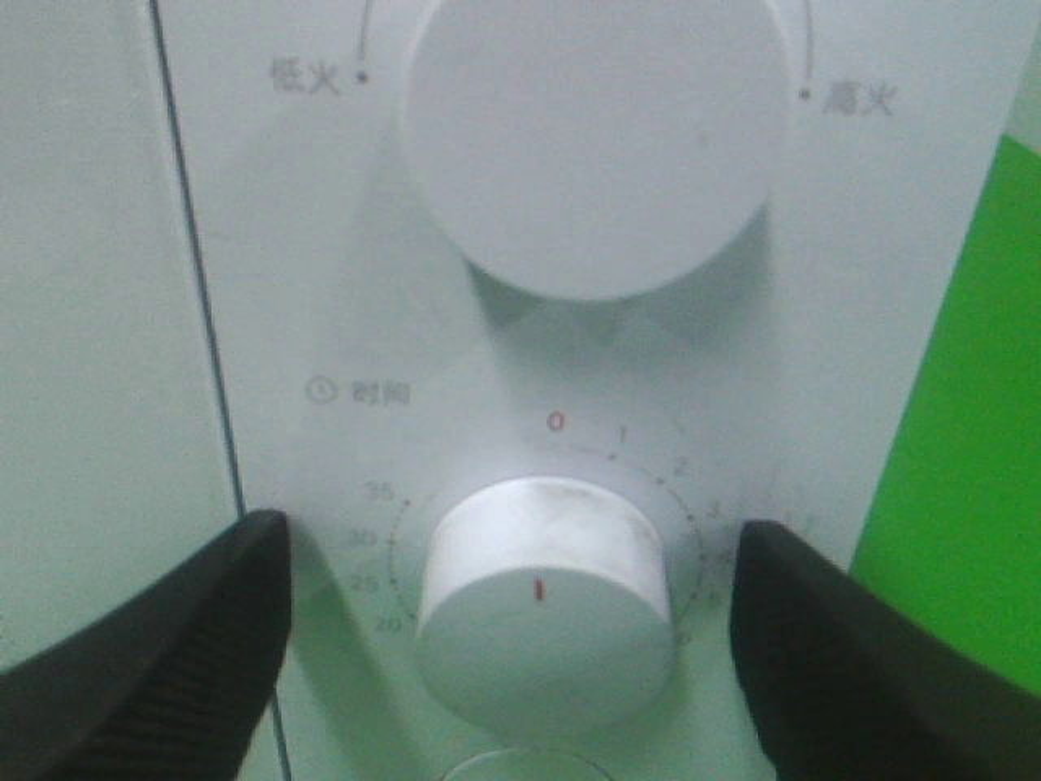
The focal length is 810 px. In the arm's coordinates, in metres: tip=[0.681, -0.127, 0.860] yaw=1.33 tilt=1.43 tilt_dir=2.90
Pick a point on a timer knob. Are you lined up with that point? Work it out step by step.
Timer knob: pixel (545, 594)
Spot straight below the gripper: (522, 571)
Error right in the picture ≈ 0.002 m
Error up in the picture ≈ -0.013 m
Picture right, in the arm's axes = (cos(yaw), sin(yaw)) = (cos(1.33), sin(1.33)) = (0.238, 0.971)
Picture up, in the arm's axes = (-sin(yaw), cos(yaw)) = (-0.971, 0.238)
Move = error right × picture right + error up × picture up = 0.002 × (0.238, 0.971) + (-0.013) × (-0.971, 0.238) = (0.013, -0.001) m
Goal = tip + move = (0.681, -0.127) + (0.013, -0.001) = (0.694, -0.128) m
Length of the move = √(0.013² + (-0.001)²) = 0.013 m
Lined up (within 0.02 m)? 0.013 < 0.02, so yes
